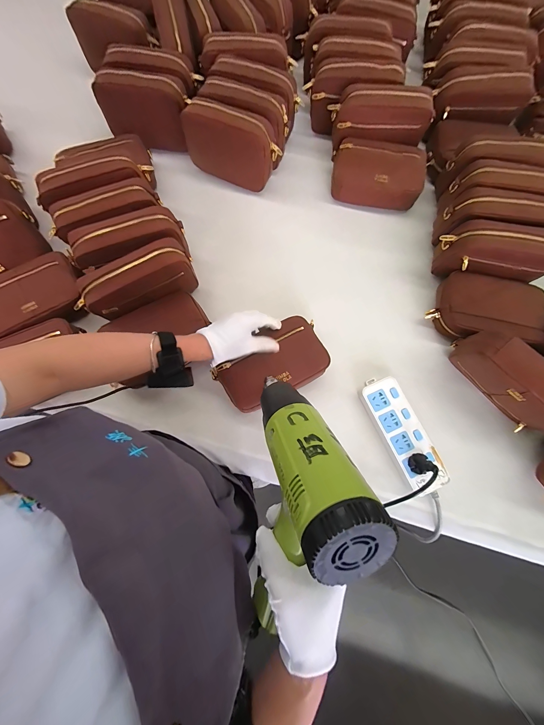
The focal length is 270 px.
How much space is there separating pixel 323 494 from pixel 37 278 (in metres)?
0.63

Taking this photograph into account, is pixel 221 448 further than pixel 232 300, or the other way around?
pixel 232 300

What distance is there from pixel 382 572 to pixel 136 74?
1.83 meters

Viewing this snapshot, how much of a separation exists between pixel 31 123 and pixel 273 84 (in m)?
0.88

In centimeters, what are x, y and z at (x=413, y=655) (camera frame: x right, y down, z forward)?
(66.6, 138.3, 128.1)

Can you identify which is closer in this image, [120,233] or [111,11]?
[120,233]

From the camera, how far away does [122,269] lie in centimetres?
45.2

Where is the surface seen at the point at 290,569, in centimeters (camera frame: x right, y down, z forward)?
(1.7, 18.5, 24.2)

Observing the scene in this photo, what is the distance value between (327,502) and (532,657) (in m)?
1.62

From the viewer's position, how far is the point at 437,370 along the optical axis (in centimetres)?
53.6

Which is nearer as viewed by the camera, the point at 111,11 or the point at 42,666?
the point at 42,666

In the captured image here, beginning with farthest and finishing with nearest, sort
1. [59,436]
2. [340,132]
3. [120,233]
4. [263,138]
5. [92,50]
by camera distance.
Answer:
[92,50] > [340,132] > [263,138] > [120,233] > [59,436]

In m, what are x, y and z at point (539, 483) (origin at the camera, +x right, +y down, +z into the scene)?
(0.445, 0.201, 0.452)

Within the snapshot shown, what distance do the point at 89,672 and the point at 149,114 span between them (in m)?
0.84

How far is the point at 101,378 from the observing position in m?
0.36

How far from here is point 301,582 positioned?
0.774 feet

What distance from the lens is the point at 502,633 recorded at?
1095 millimetres

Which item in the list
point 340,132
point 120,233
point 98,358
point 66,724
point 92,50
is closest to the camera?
point 66,724

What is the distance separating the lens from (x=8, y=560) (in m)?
0.14

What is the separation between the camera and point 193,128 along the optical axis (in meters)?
0.54

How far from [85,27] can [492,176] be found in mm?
940

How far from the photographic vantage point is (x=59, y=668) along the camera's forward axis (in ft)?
0.45

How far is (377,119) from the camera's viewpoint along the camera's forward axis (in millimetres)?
548
